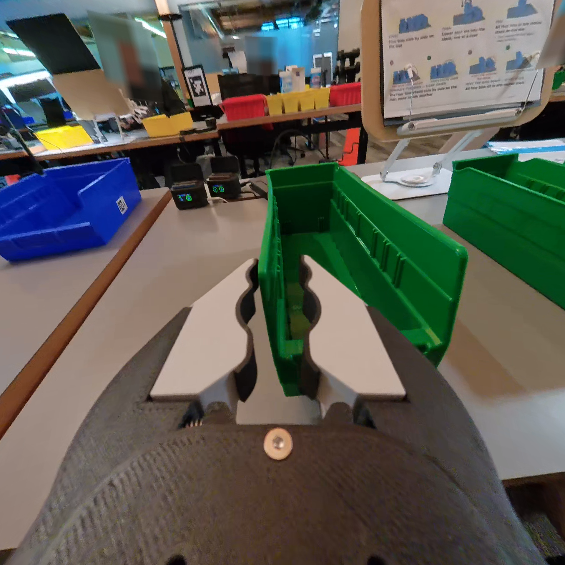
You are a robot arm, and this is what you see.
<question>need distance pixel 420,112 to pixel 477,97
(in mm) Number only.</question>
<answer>102</answer>
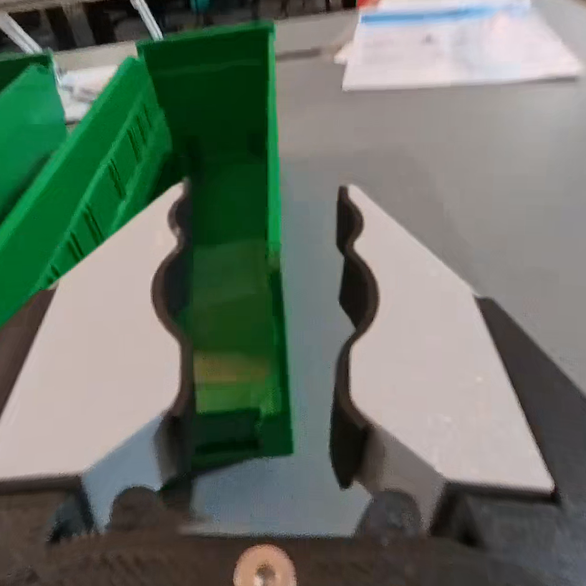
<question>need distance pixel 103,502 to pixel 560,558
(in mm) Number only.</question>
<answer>54</answer>
